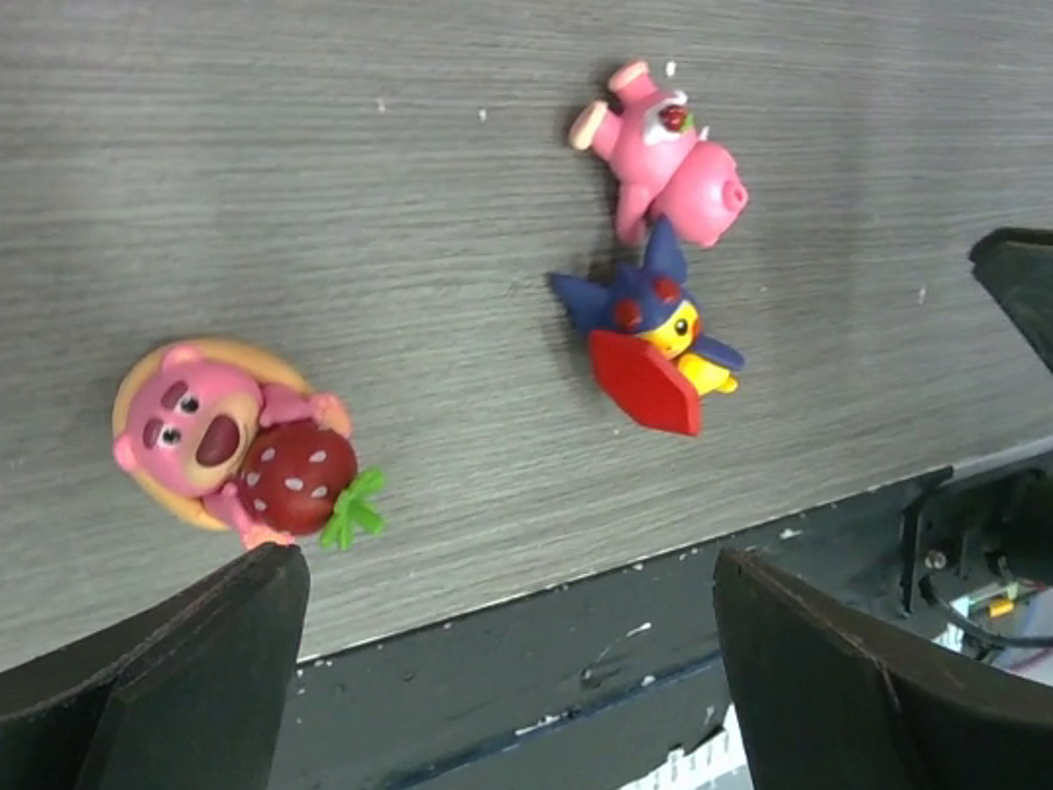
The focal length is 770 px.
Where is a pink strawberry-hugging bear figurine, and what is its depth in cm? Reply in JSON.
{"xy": [193, 403], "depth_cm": 19.2}
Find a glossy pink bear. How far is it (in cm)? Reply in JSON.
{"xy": [676, 175], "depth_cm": 26.0}
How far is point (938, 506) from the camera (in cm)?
41.7
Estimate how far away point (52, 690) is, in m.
0.080
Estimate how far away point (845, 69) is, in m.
0.324
